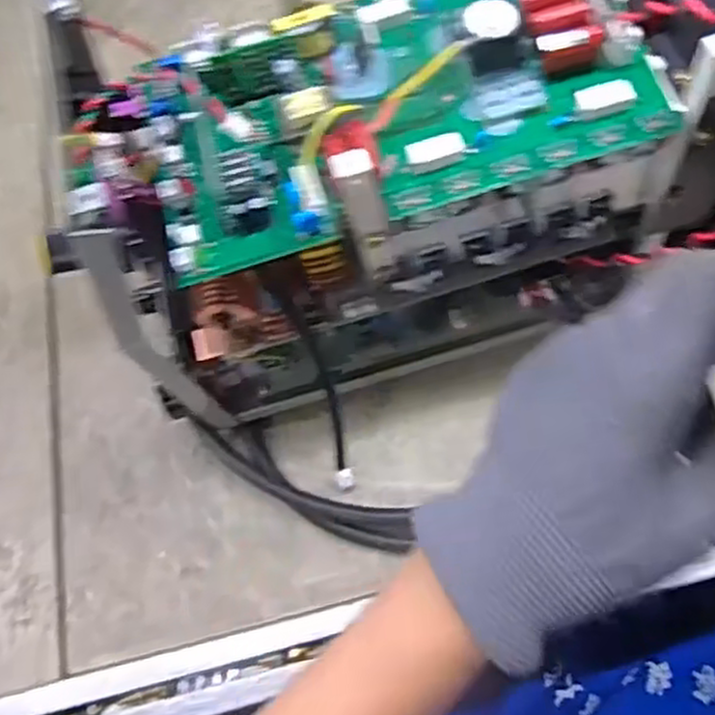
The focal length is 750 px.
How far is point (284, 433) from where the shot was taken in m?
0.49

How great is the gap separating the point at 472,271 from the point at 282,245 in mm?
117

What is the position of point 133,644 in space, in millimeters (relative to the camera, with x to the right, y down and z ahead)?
(-126, 166, 468)

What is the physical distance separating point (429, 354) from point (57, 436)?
0.25m

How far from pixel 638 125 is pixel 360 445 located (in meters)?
0.26

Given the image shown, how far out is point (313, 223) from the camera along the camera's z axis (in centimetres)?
32.3

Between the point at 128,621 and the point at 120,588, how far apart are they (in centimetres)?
2.1

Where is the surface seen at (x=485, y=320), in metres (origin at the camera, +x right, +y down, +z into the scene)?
(0.084, -0.025, 0.464)

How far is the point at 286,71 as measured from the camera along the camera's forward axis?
0.33 m

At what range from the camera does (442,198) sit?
12.81 inches

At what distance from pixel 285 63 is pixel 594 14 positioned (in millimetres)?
139

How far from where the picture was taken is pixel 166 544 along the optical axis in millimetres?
484

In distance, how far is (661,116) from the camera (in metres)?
0.31

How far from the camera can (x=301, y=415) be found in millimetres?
494

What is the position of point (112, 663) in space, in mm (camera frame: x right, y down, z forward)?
(-137, 176, 466)

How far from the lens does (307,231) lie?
1.066 feet

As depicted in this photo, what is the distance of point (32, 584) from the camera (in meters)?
0.49
